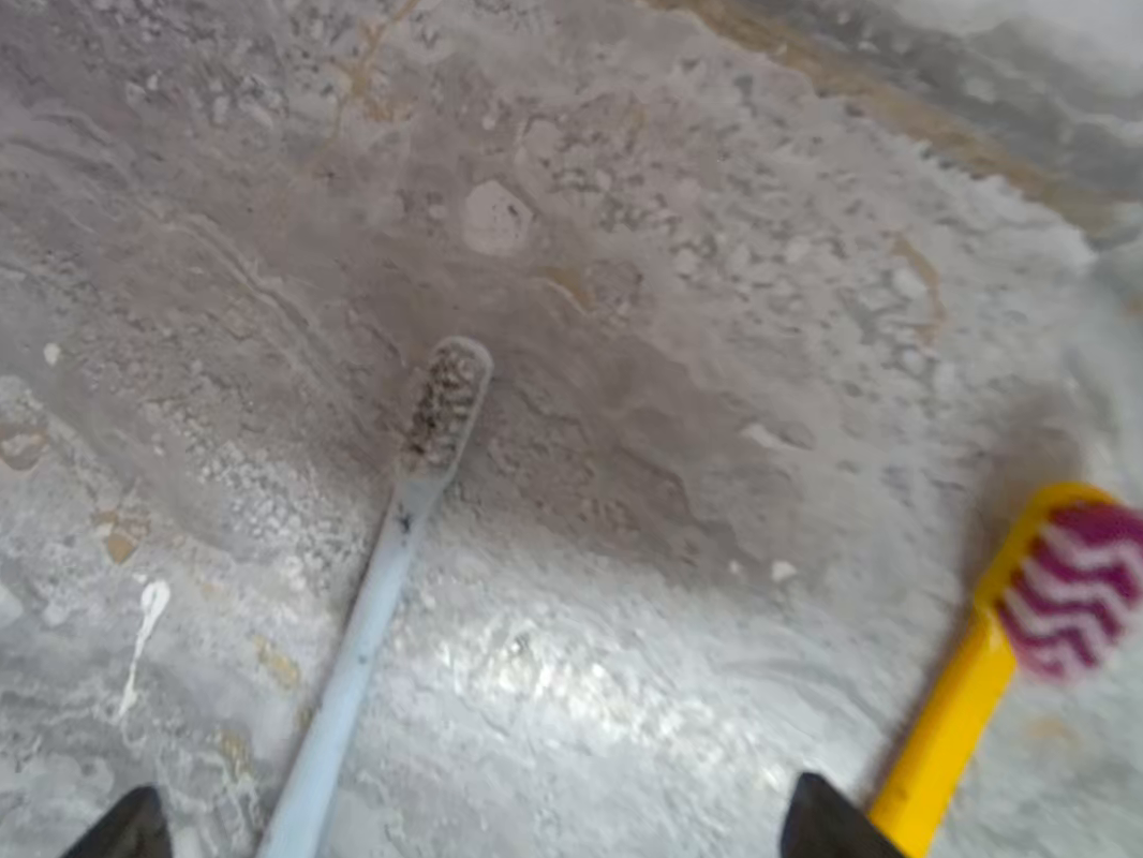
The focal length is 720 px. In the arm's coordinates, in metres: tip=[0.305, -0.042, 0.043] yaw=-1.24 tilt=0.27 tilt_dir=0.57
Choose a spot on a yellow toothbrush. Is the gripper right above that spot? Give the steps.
Yellow toothbrush: pixel (1063, 589)
Where the gripper would land: (488, 670)
Error right in the picture ≈ 0.080 m
Error up in the picture ≈ 0.026 m
Picture right, in the arm's axes = (cos(yaw), sin(yaw)) = (cos(-1.24), sin(-1.24)) = (0.325, -0.946)
Picture up, in the arm's axes = (-sin(yaw), cos(yaw)) = (0.946, 0.325)
Move = error right * picture right + error up * picture up = 0.080 * (0.325, -0.946) + 0.026 * (0.946, 0.325) = (0.051, -0.067) m
Goal = tip + move = (0.305, -0.042) + (0.051, -0.067) = (0.356, -0.109) m
Length of the move = sqrt(0.051^2 + (-0.067)^2) = 0.084 m
Lined up (within 0.02 m)? 0.084 >= 0.02, so no
